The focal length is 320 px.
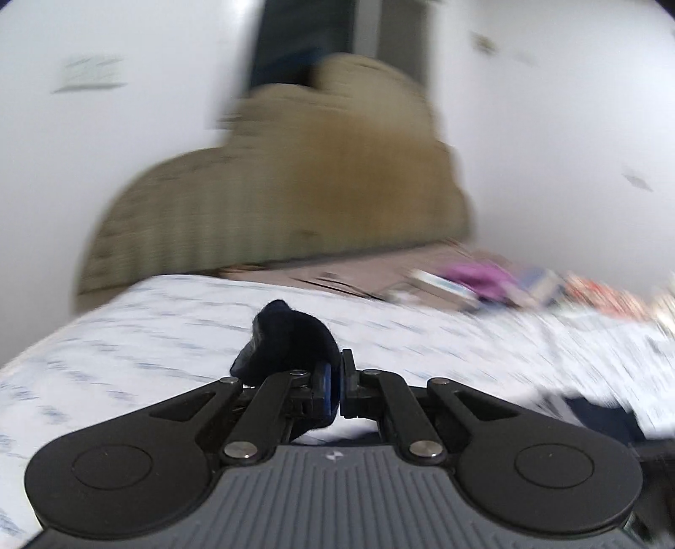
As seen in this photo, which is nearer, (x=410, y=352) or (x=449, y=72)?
(x=410, y=352)

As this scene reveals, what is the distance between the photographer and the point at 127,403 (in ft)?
0.850

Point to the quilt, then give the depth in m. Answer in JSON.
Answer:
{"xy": [148, 338], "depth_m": 0.378}

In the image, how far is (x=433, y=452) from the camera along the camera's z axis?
0.190 ft

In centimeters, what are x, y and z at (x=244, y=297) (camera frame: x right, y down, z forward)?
(-15.7, 2.7, 55.0)

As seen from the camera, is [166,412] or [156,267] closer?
[166,412]

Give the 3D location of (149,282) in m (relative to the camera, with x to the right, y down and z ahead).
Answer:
(-0.358, 0.002, 0.543)

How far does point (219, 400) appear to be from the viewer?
0.080m

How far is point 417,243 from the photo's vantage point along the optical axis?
1507mm

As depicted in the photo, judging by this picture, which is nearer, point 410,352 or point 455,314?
point 410,352

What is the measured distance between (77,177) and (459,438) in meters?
0.822

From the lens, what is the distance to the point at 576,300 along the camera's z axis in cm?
85.5

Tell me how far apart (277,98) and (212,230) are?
427 millimetres

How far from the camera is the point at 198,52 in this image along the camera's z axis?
638 mm

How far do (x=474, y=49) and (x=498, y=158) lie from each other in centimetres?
84.6

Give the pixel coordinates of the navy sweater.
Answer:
[283,342]

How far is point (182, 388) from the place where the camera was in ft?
1.006

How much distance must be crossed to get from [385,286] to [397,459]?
2.773ft

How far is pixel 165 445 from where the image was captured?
2.18 inches
